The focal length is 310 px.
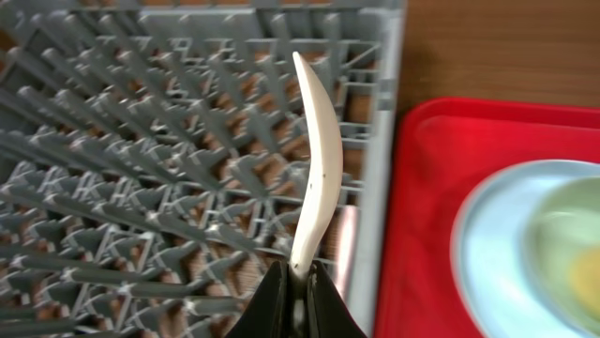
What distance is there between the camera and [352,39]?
36.5cm

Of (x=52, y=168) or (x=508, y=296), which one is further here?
(x=52, y=168)

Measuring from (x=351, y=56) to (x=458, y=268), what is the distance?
0.848ft

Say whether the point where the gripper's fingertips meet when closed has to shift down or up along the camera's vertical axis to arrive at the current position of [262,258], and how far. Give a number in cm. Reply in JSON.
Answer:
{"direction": "down", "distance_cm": 5.0}

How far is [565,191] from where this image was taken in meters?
0.233

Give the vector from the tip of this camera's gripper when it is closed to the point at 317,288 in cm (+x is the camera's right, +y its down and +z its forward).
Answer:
(0.5, -0.5, -2.3)

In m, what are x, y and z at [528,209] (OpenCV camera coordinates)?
(0.198, 0.035, 0.263)

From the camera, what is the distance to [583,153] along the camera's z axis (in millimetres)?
282

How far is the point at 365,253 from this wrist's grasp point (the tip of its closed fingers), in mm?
102

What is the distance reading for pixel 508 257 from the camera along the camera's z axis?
0.254m

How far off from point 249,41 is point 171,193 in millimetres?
214

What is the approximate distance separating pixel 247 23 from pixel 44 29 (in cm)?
27.6

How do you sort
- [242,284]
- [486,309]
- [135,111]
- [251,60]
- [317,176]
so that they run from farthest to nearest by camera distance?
[251,60]
[135,111]
[242,284]
[486,309]
[317,176]

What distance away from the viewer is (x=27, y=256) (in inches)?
11.76

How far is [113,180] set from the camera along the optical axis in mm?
351

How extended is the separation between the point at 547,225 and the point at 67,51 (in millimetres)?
599

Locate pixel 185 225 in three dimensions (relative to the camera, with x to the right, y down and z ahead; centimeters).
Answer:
(-10.3, 5.0, 27.0)

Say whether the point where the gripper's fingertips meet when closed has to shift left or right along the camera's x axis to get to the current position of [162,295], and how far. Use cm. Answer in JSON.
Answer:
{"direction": "left", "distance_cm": 11.1}

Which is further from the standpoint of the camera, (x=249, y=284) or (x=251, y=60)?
(x=251, y=60)

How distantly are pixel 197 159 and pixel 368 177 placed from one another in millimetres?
184

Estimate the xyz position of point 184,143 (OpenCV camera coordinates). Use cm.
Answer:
(-13.2, -3.0, 34.3)

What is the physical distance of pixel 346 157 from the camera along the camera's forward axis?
320mm

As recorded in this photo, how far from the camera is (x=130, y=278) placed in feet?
0.919

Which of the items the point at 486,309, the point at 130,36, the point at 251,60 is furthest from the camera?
the point at 130,36

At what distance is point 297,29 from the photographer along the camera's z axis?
37.3cm

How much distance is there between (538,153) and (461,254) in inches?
5.14

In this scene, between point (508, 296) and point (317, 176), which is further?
point (508, 296)
